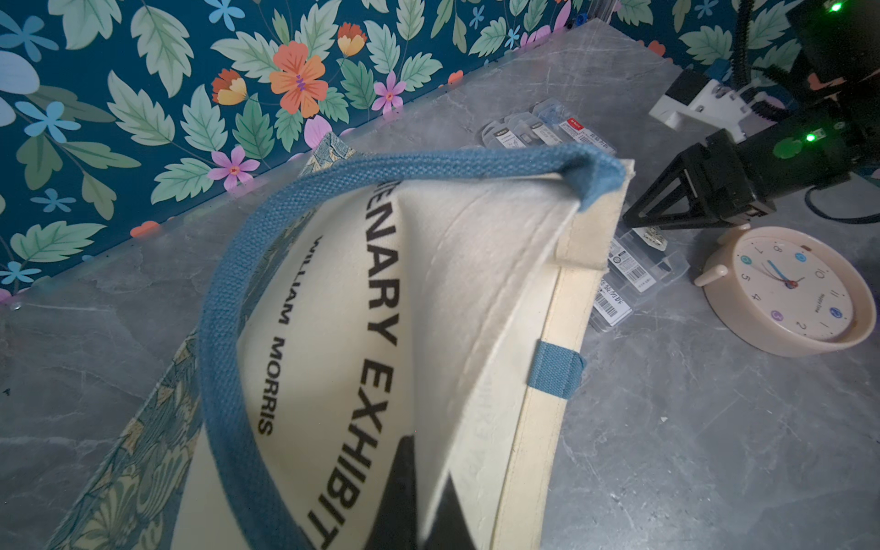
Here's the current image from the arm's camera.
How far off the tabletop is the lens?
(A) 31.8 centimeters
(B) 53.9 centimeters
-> (A) 31.8 centimeters
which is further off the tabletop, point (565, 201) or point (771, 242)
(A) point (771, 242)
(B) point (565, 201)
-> (B) point (565, 201)
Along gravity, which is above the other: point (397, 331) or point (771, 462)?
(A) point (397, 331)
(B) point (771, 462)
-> (A) point (397, 331)
